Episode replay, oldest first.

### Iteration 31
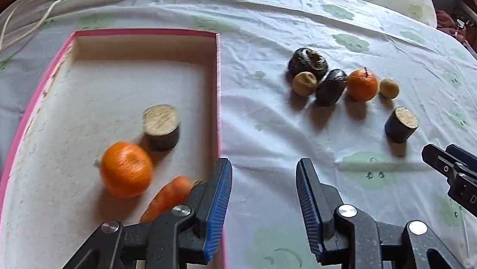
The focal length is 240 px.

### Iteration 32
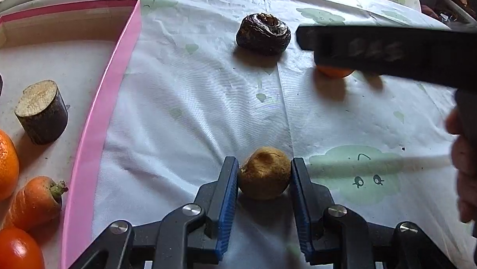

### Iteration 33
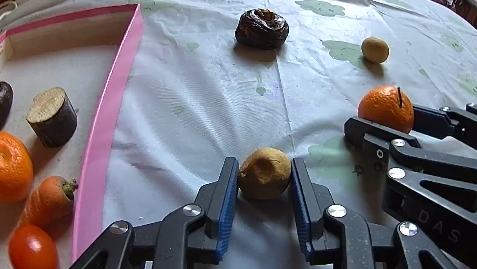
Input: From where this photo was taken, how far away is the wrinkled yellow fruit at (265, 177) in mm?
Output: From the look of it, the wrinkled yellow fruit at (265, 177) is 105 millimeters from the camera.
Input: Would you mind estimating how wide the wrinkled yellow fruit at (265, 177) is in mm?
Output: The wrinkled yellow fruit at (265, 177) measures 24 millimeters across.
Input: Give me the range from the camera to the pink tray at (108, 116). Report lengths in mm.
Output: The range from the camera to the pink tray at (108, 116) is 117 millimeters.
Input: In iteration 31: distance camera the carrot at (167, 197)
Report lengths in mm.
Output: The z-distance from the camera to the carrot at (167, 197) is 147 millimeters.

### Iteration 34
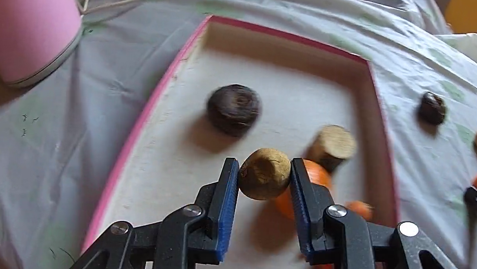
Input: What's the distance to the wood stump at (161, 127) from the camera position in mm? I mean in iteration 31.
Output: Seen from the camera, the wood stump at (161, 127) lies at a depth of 174 millimeters.
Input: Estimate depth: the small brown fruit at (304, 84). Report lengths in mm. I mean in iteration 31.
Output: The estimated depth of the small brown fruit at (304, 84) from the camera is 250 millimeters.
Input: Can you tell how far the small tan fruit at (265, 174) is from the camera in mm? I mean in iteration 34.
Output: The estimated depth of the small tan fruit at (265, 174) from the camera is 107 millimeters.
